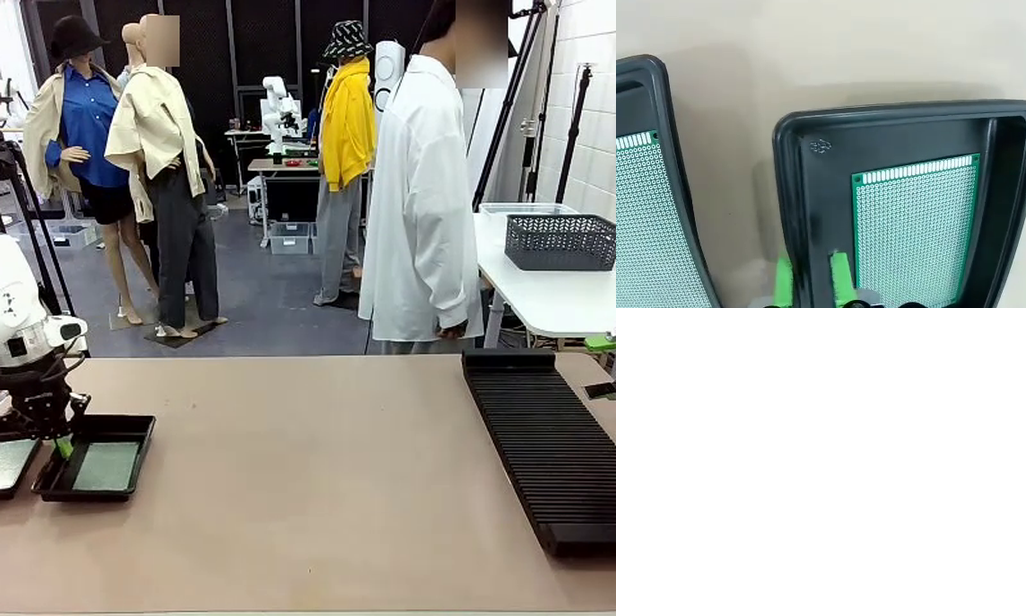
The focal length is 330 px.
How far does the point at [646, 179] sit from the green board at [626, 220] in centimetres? ~2.9 centimetres.
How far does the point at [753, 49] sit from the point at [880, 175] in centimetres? ~8.8 centimetres.
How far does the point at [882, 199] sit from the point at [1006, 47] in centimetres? ~11.4 centimetres.
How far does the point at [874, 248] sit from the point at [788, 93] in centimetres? ~9.9 centimetres.
